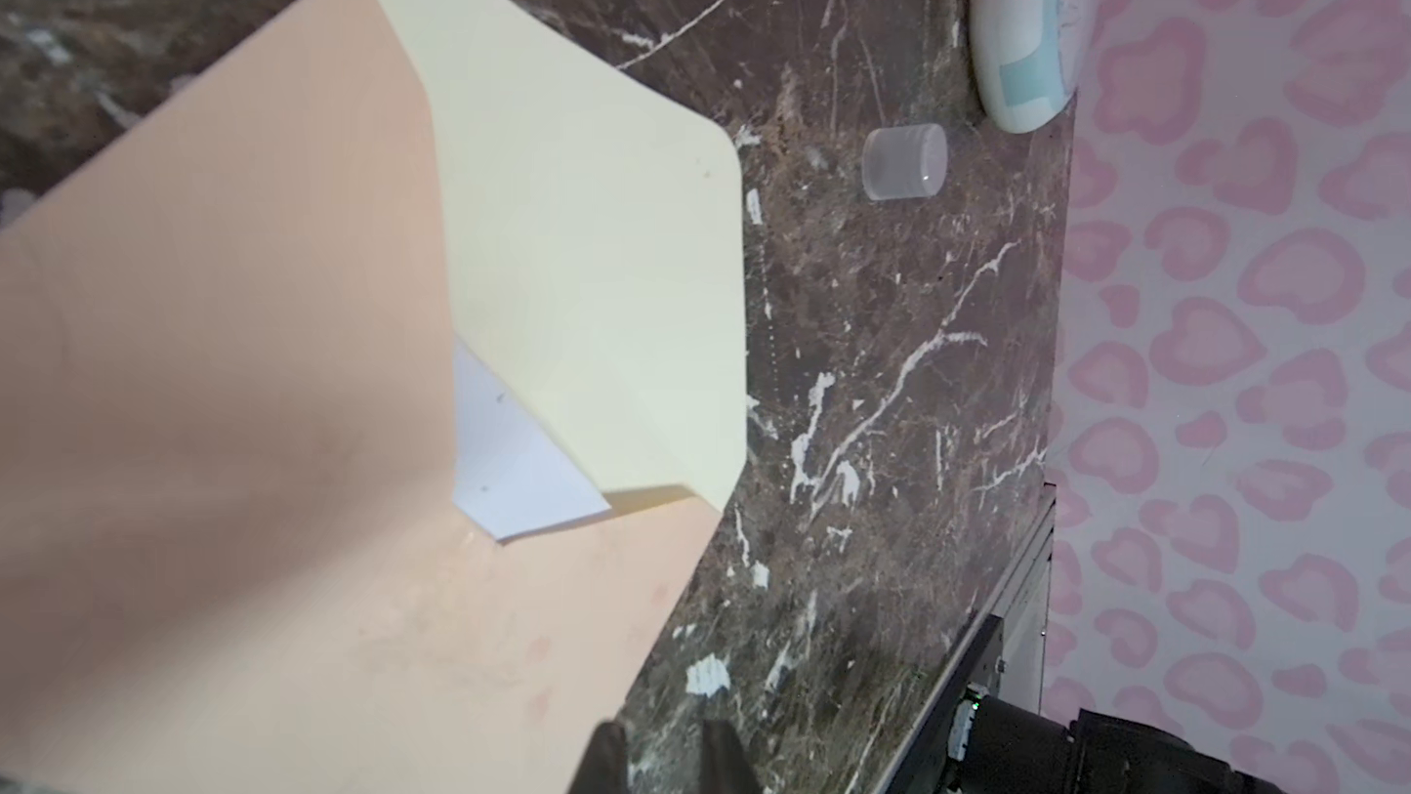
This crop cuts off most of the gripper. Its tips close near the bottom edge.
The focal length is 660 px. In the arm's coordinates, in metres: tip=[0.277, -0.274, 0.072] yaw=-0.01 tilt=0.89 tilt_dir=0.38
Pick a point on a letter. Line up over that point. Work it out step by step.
Letter: pixel (509, 468)
Spot straight below the gripper: (424, 616)
Gap right in the picture ≈ 0.022 m
Gap up in the picture ≈ 0.024 m
Picture right, in the arm's axes = (cos(yaw), sin(yaw)) = (cos(-0.01), sin(-0.01)) = (1.000, -0.010)
Picture up, in the arm's axes = (-sin(yaw), cos(yaw)) = (0.010, 1.000)
Move = gap right × picture right + gap up × picture up = 0.022 × (1.000, -0.010) + 0.024 × (0.010, 1.000) = (0.022, 0.024) m
Goal = tip + move = (0.277, -0.274) + (0.022, 0.024) = (0.299, -0.250) m
Distance to move = √(0.022² + 0.024²) = 0.033 m
Lined up already (within 0.02 m)? 0.033 ≥ 0.02, so no
